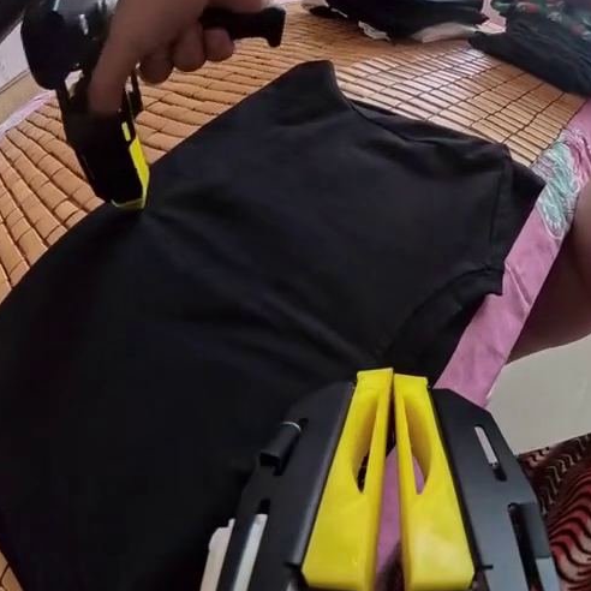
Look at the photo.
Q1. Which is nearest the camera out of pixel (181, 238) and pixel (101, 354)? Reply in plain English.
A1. Out of pixel (181, 238) and pixel (101, 354), closest to the camera is pixel (101, 354).

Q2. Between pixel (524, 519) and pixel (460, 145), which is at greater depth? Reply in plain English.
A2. Of the two, pixel (524, 519) and pixel (460, 145), the farther is pixel (460, 145).

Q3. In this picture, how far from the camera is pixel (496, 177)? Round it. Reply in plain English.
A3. The distance from the camera to pixel (496, 177) is 0.23 m.

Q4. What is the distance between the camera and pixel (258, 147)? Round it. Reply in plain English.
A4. The estimated depth of pixel (258, 147) from the camera is 0.27 m.

